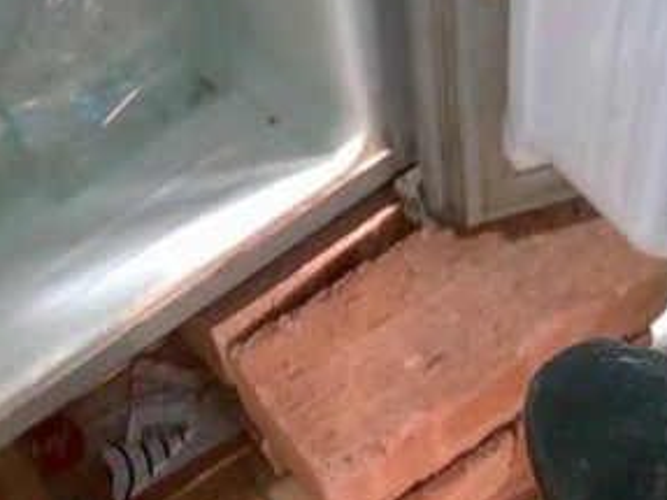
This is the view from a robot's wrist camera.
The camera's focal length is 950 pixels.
### Give me the range from the camera to the surface at (201, 310). Answer in a sentence.
It's 481mm away.

### Where along the depth axis is the surface at (603, 459), counting from the camera? Tell me briefly.
Approximately 86mm.

### what is distance of the surface at (119, 3) to the camera
Tell me briefly.
447mm.

### I need to know which of the surface at (156, 429) and the surface at (208, 122) is farther from the camera. Answer in a sentence.
The more distant is the surface at (156, 429).

### What's the z-distance of the surface at (617, 396) from the camera? Tell me briefly.
Estimated at 88mm.

### Is the gap between the camera and the surface at (544, 294) smaller than 200mm? Yes or no?
No

